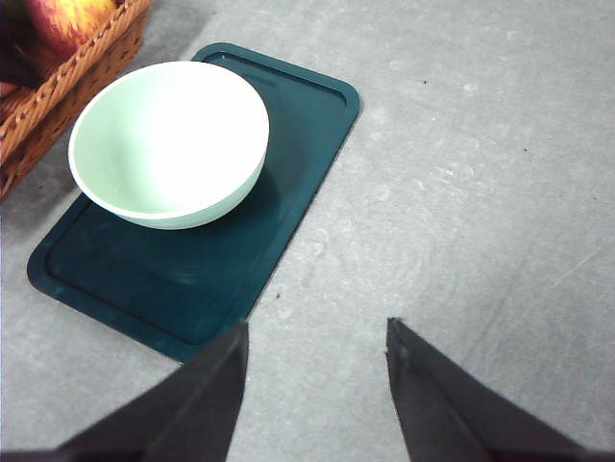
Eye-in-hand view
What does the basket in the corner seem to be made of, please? It seems to be made of woven wicker or a similar material.
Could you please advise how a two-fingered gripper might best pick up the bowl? Pinch its rim gently.
What depth would a depth sensor at the camera report for the basket at (67, 78), in cm? 32 centimetres
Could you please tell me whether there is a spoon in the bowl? No, there isn't.
